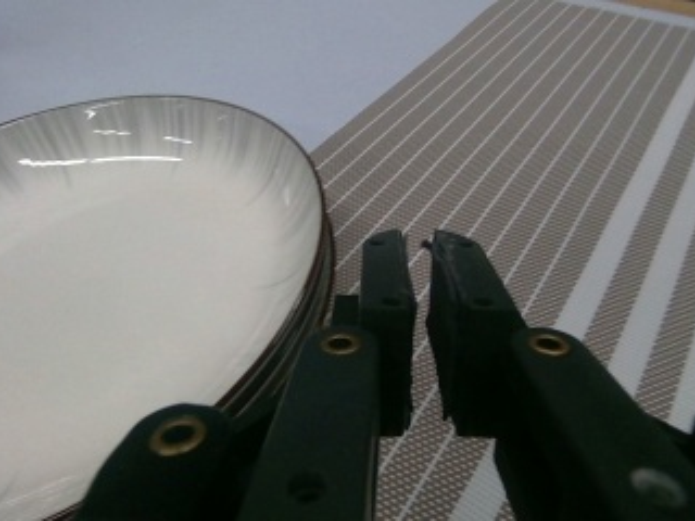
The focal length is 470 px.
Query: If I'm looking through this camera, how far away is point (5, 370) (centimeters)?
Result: 18.1cm
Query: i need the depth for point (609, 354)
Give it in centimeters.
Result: 16.5cm
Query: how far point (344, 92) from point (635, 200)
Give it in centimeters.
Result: 17.8cm
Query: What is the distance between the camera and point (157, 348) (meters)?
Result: 0.182m
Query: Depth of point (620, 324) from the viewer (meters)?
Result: 0.173m
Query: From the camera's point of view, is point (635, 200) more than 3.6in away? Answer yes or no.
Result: yes
